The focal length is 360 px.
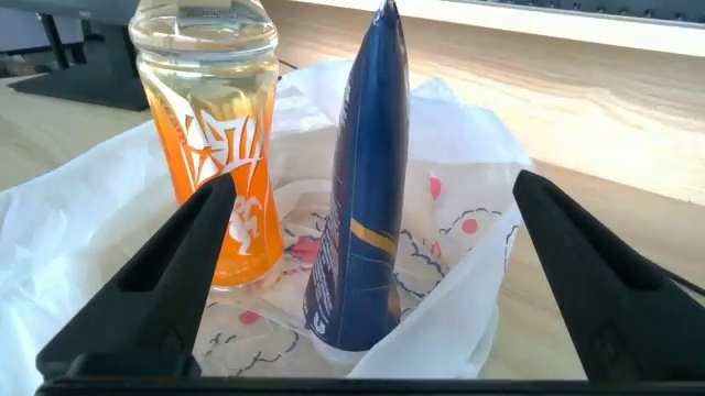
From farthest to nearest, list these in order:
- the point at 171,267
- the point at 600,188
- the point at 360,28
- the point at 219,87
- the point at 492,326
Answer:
the point at 360,28, the point at 600,188, the point at 492,326, the point at 219,87, the point at 171,267

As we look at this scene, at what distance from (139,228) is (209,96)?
4.63 inches

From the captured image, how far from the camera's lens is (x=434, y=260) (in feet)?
0.86

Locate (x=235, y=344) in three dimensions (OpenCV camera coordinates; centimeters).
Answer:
(-6.6, 8.1, 20.2)

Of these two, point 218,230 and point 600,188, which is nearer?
point 218,230

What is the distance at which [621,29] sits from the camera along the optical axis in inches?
11.37

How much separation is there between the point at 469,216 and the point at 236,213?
0.15 m

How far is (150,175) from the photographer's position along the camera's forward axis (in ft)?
0.74

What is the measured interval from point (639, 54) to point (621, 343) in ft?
1.28

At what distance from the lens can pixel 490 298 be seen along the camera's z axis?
19.3 centimetres

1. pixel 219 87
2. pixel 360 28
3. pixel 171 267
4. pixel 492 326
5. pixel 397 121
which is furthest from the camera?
pixel 360 28

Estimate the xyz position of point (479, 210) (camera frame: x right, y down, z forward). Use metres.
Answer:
(0.085, 0.008, 0.244)

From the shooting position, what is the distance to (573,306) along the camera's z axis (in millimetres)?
91

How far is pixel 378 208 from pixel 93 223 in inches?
6.69

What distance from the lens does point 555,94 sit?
1.322ft

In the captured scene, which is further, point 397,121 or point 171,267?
point 397,121

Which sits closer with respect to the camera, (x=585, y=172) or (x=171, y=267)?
(x=171, y=267)

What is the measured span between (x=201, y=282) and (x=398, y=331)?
0.08 metres

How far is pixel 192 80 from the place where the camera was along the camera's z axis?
0.480 ft

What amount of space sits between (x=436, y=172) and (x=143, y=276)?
0.23m

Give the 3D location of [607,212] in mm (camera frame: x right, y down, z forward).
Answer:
(248, 13, 352)

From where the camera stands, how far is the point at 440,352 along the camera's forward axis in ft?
0.52

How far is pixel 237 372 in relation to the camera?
0.19 metres
